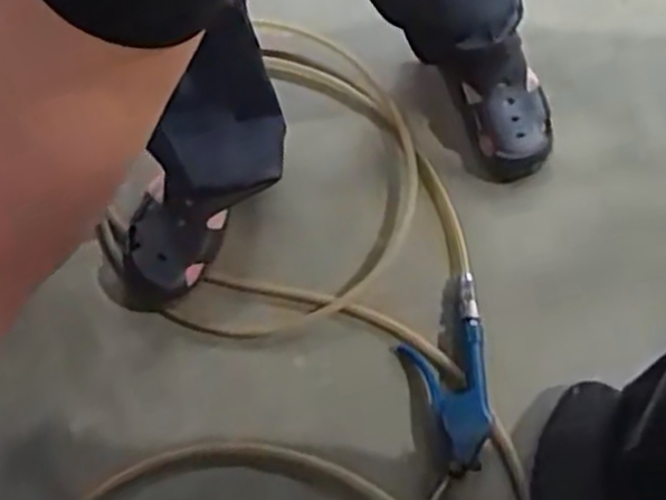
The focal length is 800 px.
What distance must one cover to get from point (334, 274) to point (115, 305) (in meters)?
0.24

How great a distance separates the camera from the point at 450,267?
2.952ft

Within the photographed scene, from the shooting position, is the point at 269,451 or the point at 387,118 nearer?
the point at 269,451

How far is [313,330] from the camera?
0.85 metres

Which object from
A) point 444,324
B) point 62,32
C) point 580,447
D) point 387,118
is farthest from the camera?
point 387,118

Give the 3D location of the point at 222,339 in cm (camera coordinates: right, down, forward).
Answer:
(-11.6, 8.9, 85.3)

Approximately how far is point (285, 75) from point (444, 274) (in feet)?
1.02

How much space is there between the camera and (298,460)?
0.80m

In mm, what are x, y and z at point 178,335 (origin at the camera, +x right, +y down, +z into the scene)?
(-164, 85, 854)

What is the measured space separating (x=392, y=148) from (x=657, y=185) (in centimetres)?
31.2

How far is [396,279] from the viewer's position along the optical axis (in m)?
0.89

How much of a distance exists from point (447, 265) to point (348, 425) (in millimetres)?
208

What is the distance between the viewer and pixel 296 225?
904mm

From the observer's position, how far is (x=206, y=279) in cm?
85.5

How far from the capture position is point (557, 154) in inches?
37.39

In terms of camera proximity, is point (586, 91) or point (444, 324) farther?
point (586, 91)

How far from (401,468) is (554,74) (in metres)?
0.52

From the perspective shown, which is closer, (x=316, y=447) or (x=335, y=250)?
(x=316, y=447)

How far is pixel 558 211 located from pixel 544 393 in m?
0.22

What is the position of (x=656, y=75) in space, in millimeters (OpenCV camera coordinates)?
(416, -228, 1024)

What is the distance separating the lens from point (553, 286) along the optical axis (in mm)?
917

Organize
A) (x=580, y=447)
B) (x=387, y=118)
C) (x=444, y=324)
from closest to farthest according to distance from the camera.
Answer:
(x=580, y=447) → (x=444, y=324) → (x=387, y=118)

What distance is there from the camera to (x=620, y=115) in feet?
3.24
